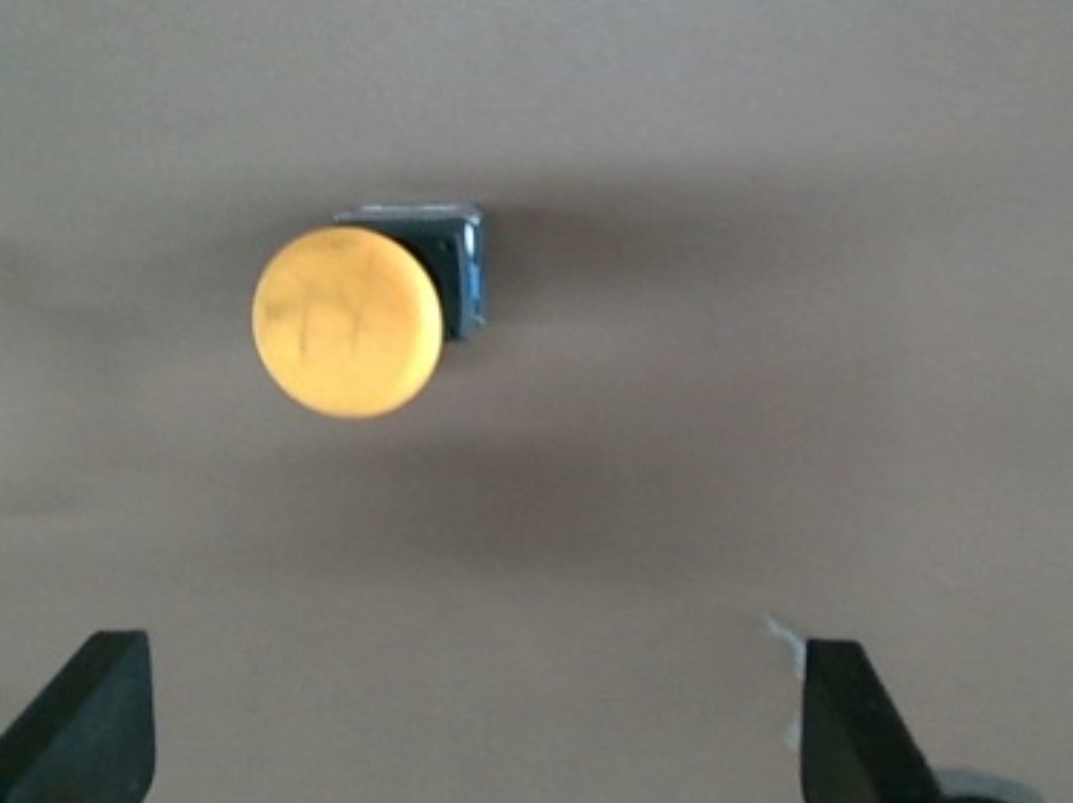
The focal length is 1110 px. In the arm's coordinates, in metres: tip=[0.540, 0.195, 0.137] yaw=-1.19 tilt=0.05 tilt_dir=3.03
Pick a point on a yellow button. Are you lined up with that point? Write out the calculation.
Yellow button: at (345, 305)
Going straight down, the gripper lands at: (528, 399)
Offset right in the picture ≈ -0.032 m
Offset up in the picture ≈ 0.043 m
Picture right, in the arm's axes = (cos(yaw), sin(yaw)) = (cos(-1.19), sin(-1.19)) = (0.372, -0.928)
Picture up, in the arm's axes = (-sin(yaw), cos(yaw)) = (0.928, 0.372)
Move = offset right × picture right + offset up × picture up = -0.032 × (0.372, -0.928) + 0.043 × (0.928, 0.372) = (0.028, 0.046) m
Goal = tip + move = (0.540, 0.195) + (0.028, 0.046) = (0.568, 0.241) m
Length of the move = √(0.028² + 0.046²) = 0.054 m
Lined up (within 0.02 m)? 0.054 ≥ 0.02, so no
